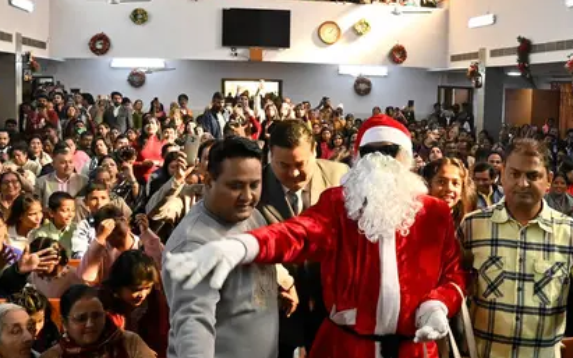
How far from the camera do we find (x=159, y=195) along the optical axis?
18.0 ft

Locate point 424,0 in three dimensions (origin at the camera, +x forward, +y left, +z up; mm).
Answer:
(18820, -3249, 4200)

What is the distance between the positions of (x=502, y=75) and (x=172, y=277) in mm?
15384

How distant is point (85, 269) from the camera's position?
4.15 metres

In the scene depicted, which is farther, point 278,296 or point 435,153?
point 435,153

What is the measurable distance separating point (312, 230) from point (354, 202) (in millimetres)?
168

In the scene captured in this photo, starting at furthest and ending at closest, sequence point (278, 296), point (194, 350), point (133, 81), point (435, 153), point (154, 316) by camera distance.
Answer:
point (133, 81)
point (435, 153)
point (154, 316)
point (278, 296)
point (194, 350)

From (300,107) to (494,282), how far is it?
1381 centimetres

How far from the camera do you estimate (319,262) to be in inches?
111

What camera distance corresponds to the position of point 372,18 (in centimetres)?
1853

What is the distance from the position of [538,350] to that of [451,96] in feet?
61.4

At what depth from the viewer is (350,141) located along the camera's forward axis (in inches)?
492

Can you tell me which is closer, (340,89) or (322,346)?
(322,346)

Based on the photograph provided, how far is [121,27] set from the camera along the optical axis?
18019 millimetres

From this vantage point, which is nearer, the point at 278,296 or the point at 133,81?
the point at 278,296

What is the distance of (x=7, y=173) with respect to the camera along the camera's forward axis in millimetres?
6359

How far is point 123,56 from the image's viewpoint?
59.6 ft

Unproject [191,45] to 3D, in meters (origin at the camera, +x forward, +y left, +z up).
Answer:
(18.18, 2.16, 3.04)

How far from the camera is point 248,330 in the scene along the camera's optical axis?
7.56 ft

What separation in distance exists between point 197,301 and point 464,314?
0.90 m

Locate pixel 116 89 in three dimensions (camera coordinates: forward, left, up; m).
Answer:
(20.41, 4.35, 2.28)

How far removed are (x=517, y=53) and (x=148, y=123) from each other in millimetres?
7018

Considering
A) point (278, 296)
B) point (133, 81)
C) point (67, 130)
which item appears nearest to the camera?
point (278, 296)
